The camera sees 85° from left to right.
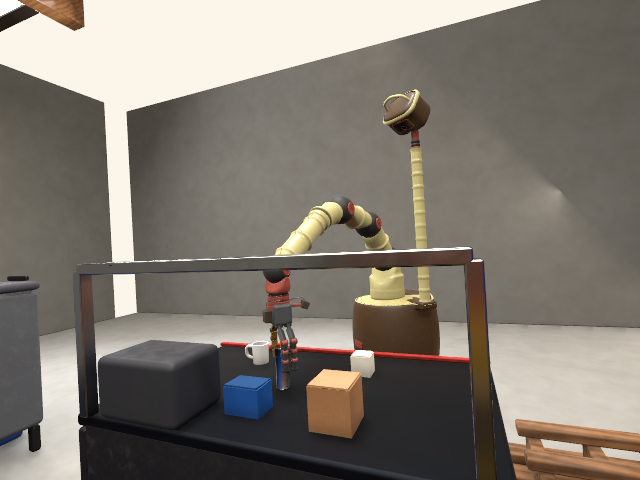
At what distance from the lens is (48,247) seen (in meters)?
6.25

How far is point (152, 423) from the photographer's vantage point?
32.24 inches

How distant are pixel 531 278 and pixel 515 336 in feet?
3.27

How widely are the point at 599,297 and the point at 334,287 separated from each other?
379.6 cm

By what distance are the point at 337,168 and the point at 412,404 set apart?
5448 mm

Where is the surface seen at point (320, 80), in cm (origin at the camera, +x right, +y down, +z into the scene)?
(0.9, -282.5, 616.0)

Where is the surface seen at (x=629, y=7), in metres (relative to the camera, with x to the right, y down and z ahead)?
(4.038, -3.034, 4.537)

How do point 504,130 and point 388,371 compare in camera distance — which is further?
point 504,130

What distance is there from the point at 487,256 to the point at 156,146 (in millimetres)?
6936

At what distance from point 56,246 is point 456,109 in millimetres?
7315

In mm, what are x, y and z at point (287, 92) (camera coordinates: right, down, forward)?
(-599, -2717, 6405)

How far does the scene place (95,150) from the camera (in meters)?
7.17

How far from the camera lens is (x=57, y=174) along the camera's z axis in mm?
6458

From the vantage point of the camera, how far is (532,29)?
4946 mm

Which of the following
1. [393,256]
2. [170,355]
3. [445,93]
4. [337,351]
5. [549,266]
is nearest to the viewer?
[393,256]

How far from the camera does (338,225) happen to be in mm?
6071

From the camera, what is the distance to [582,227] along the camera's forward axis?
475.8cm

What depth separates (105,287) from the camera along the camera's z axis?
23.632 ft

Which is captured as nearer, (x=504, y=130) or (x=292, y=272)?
(x=504, y=130)

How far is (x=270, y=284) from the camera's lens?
101.2 centimetres

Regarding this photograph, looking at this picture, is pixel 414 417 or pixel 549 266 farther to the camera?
pixel 549 266

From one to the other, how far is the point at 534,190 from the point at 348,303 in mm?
3313

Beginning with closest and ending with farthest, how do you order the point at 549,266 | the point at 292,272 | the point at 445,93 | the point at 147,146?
the point at 549,266
the point at 445,93
the point at 292,272
the point at 147,146
